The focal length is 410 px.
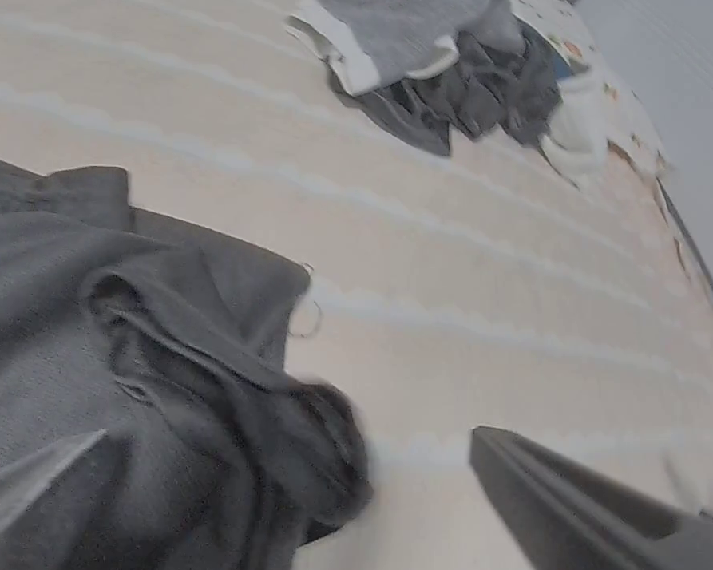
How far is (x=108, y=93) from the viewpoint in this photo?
194 millimetres

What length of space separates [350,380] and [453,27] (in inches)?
11.40

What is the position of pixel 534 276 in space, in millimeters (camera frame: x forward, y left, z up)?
(339, -149, 5)

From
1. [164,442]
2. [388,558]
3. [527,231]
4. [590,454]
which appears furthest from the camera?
[527,231]

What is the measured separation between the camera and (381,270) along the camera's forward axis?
0.24 metres

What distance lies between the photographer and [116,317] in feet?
0.41

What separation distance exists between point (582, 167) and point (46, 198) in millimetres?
562

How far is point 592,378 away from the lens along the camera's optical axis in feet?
1.04

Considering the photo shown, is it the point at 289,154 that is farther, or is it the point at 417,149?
the point at 417,149

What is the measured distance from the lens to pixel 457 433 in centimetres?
21.7

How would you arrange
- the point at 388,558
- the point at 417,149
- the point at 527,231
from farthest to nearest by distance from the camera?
the point at 527,231, the point at 417,149, the point at 388,558

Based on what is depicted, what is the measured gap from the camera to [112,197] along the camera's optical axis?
0.15m

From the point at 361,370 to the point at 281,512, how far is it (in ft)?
0.27

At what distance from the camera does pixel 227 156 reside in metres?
0.22

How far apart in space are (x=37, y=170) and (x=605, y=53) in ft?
4.20

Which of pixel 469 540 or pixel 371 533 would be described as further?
pixel 469 540

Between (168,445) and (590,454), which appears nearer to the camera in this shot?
(168,445)

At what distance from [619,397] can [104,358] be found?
37.9 cm

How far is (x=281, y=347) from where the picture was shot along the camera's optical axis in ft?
0.60

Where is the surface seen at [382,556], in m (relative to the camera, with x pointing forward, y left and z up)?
(0.163, -0.014, -0.116)

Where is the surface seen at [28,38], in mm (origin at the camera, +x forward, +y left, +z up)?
(177, 199, 150)

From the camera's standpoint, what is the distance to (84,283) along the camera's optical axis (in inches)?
5.01

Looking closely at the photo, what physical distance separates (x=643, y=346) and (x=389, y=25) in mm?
406
